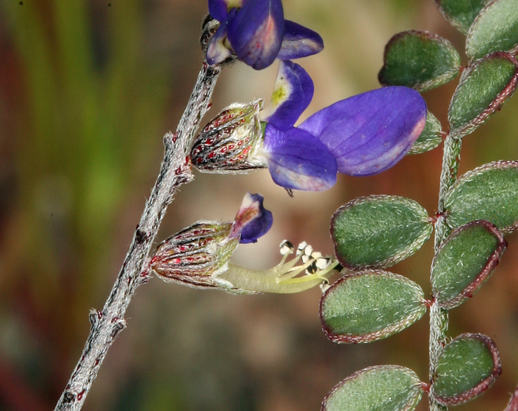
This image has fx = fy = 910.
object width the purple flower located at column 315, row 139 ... 0.6 centimetres.
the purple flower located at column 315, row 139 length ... 1.1 centimetres.
